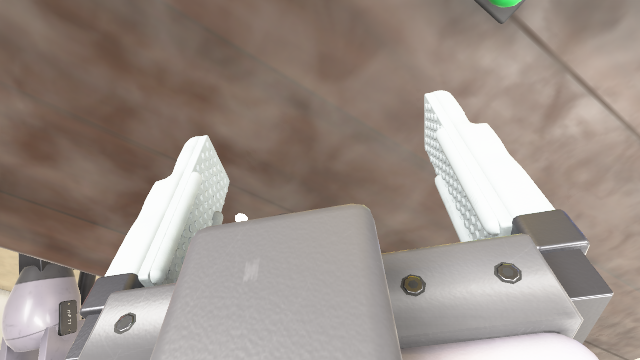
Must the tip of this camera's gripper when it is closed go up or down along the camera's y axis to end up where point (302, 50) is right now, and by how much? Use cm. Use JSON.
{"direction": "up", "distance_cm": 5.1}

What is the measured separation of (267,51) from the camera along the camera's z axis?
0.604ft

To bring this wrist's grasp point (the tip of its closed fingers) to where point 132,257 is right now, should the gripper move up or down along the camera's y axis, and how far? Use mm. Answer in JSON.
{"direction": "down", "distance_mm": 41}

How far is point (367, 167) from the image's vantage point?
0.772 ft

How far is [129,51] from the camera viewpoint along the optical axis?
0.182 metres

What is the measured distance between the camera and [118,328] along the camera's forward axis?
7.2cm

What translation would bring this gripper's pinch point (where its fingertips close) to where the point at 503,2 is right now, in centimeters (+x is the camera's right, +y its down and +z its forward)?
(8.1, -6.0, -0.6)

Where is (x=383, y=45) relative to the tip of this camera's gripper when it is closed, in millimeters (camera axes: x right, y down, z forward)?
(35, -54, 26)

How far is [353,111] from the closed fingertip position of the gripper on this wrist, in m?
0.060

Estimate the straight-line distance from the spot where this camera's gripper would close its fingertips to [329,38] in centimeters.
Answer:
6.1

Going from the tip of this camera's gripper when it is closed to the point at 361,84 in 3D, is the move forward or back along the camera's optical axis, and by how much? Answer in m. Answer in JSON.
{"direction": "forward", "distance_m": 0.040}

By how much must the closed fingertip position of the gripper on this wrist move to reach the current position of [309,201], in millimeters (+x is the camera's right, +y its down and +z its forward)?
(-7, 34, 97)

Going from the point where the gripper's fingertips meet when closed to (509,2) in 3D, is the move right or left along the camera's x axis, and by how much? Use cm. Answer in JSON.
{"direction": "right", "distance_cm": 8.3}

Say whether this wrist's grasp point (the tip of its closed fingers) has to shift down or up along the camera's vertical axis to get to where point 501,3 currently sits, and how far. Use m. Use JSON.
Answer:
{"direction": "up", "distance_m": 0.060}

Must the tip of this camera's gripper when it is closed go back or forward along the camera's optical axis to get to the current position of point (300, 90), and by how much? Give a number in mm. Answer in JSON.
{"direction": "forward", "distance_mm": 41}

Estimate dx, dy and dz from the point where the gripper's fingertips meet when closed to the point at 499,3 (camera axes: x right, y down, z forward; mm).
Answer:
(80, -60, -5)

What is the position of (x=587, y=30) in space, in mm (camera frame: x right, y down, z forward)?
(141, -79, 182)
